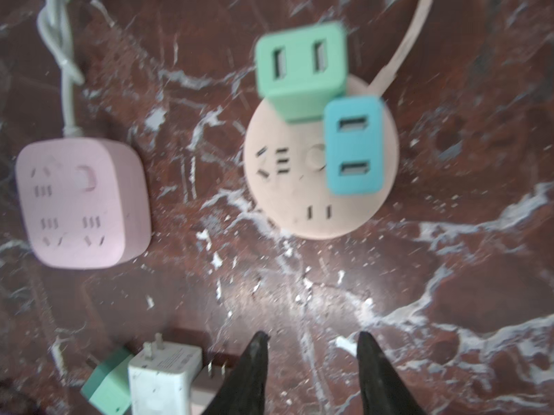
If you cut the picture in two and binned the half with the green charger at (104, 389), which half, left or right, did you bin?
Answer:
left
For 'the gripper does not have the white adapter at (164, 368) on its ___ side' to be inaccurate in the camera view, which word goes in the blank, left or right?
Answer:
left
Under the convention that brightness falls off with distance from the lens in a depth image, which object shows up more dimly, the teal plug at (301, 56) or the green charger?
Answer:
the green charger
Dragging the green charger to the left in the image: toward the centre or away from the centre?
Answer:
away from the centre
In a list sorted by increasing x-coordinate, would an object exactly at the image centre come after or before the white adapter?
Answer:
after
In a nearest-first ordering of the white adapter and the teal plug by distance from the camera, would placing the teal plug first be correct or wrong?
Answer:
correct
